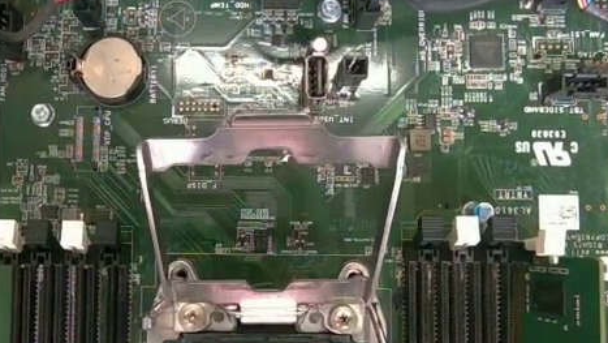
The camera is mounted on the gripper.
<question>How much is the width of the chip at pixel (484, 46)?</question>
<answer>0.4 inches.</answer>
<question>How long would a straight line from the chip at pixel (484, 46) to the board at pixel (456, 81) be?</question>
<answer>0.6 inches.</answer>
